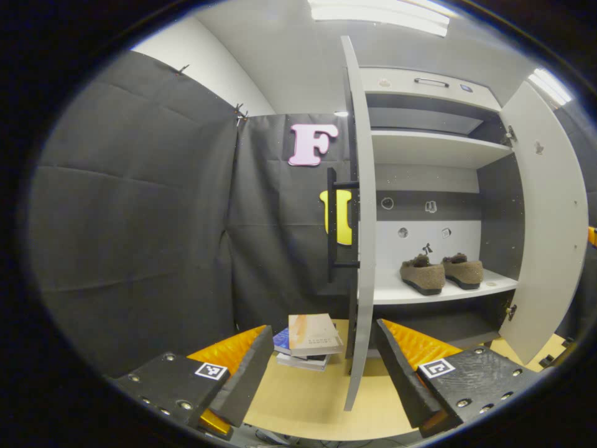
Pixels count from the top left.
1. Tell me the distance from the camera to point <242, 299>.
Point <242, 299> has a depth from the camera of 104.1cm.
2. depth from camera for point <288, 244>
From the lens, point <288, 244> is about 104.7cm away.
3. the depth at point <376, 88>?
Point <376, 88> lies at roughly 41.4cm from the camera.
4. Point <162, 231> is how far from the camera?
Point <162, 231> lies at roughly 65.7cm from the camera.
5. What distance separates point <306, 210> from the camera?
The photo places point <306, 210> at a depth of 106.0cm.
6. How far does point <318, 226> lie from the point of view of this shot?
Measured from the camera, point <318, 226> is 104.3cm away.
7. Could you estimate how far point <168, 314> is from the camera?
The depth of point <168, 314> is 60.5cm.
